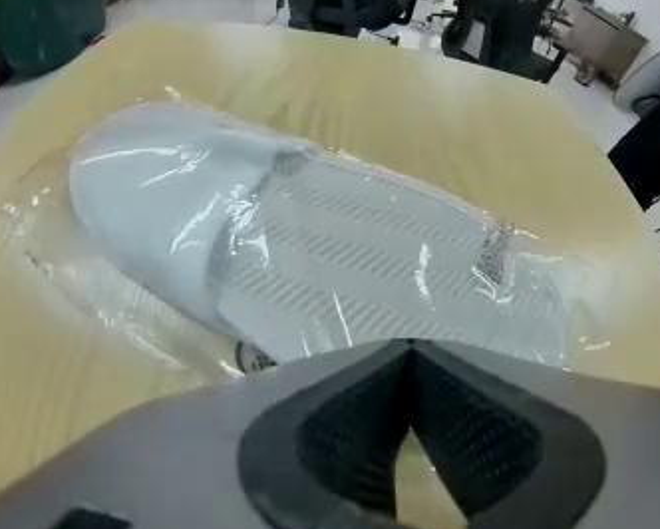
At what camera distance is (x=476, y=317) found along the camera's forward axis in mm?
134

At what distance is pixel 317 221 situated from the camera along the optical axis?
15.4 centimetres

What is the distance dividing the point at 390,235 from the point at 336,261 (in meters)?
0.030

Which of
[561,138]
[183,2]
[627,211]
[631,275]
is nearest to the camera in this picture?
[631,275]

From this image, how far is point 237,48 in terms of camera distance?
0.268 meters

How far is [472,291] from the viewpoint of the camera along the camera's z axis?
139 mm

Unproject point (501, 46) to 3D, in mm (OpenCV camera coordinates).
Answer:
(687, -901, 897)

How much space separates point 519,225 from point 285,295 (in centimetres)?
15.7

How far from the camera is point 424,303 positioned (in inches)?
5.43

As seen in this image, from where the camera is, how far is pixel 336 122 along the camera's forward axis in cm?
21.7

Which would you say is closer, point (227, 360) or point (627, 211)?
point (227, 360)

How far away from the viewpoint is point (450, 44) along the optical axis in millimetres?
1086

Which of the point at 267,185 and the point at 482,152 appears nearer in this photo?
the point at 267,185

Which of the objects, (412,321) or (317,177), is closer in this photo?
(412,321)

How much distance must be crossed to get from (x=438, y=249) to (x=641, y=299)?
0.559 ft

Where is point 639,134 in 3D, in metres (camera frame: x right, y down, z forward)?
(1.358, -0.526, 0.801)

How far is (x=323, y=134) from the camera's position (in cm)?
20.9

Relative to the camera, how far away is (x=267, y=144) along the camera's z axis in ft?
0.565

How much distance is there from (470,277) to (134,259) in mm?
170

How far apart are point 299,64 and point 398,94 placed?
10.5cm

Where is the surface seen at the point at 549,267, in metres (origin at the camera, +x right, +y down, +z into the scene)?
(0.137, 0.008, 0.159)

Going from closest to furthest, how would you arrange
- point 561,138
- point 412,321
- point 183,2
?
point 412,321 → point 561,138 → point 183,2

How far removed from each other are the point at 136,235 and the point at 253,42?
0.829ft
